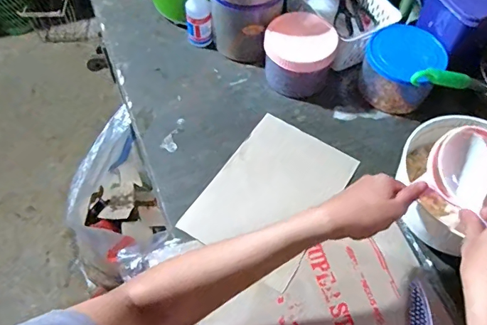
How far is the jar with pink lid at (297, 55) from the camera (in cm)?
76.9
